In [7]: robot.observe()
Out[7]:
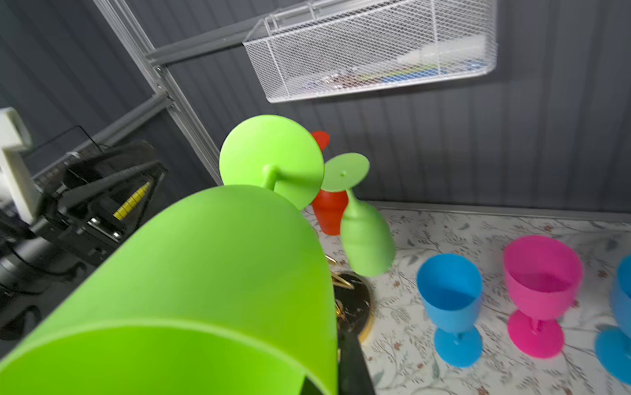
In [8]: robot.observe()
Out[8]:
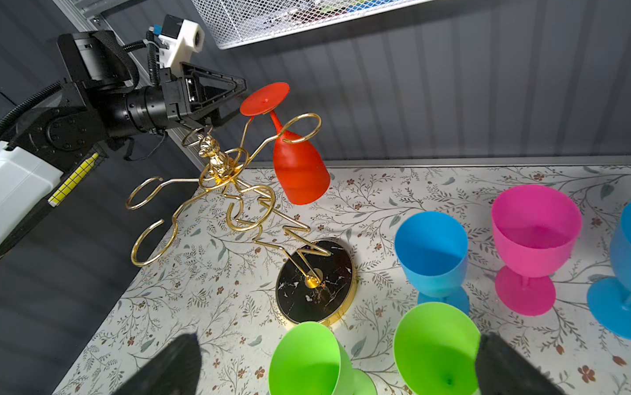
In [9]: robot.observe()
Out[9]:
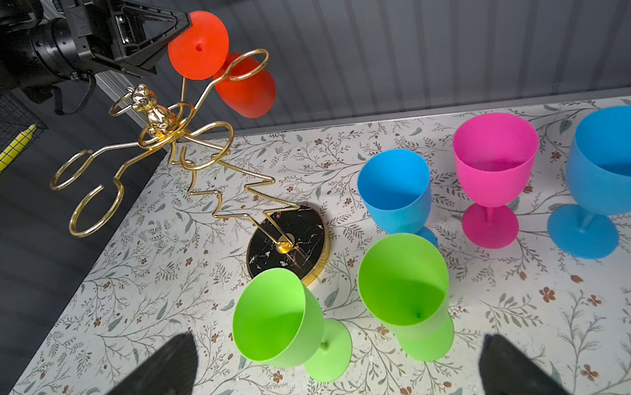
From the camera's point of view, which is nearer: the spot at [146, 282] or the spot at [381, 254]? The spot at [381, 254]
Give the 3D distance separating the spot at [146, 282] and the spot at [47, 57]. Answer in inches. 17.2 inches
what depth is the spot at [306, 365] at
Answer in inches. 16.6 inches
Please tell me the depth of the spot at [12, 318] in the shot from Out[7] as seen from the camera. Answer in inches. 11.8 inches
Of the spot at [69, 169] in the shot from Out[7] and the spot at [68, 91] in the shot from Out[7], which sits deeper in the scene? The spot at [68, 91] in the shot from Out[7]
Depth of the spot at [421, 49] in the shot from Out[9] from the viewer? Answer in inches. 20.5 inches
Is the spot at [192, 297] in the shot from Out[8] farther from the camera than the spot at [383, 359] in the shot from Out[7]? Yep
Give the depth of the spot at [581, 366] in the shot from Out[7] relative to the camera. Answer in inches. 15.7 inches
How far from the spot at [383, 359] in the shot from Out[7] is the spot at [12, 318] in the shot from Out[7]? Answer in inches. 18.7 inches
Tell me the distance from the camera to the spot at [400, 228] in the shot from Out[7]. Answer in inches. 27.3 inches
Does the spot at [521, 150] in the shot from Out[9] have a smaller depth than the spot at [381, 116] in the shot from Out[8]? Yep
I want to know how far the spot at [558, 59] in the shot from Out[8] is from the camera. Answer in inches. 16.4 inches
